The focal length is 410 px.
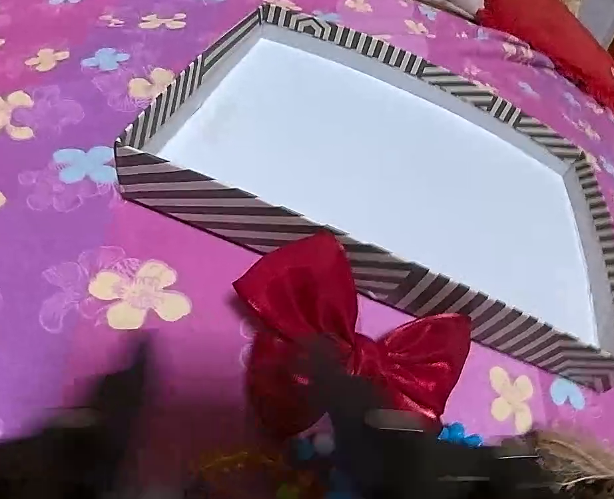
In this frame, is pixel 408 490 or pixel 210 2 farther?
pixel 210 2

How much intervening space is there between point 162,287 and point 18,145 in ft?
0.453

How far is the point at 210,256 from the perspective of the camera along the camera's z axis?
194 millimetres

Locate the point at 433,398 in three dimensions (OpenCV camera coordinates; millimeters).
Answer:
(54, 60, 157)

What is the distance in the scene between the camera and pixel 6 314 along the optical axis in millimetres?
145

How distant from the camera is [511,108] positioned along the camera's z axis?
12.90 inches

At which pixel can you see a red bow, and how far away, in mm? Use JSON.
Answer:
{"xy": [340, 323], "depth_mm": 165}

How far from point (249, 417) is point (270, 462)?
0.81 inches

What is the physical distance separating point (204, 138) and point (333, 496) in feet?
0.674

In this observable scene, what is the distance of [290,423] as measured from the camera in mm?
152

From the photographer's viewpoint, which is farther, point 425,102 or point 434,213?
point 425,102

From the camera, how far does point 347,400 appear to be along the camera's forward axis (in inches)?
3.79

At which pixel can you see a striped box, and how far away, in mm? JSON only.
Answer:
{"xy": [207, 200], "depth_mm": 180}

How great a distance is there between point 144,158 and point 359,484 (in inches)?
6.15

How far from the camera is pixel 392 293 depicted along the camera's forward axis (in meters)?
0.194

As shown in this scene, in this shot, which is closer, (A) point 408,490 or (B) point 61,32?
(A) point 408,490

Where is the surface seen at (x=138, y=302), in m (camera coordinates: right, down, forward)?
(-0.074, 0.024, 0.169)

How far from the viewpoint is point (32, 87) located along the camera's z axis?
0.700ft

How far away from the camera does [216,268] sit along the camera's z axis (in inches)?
7.56
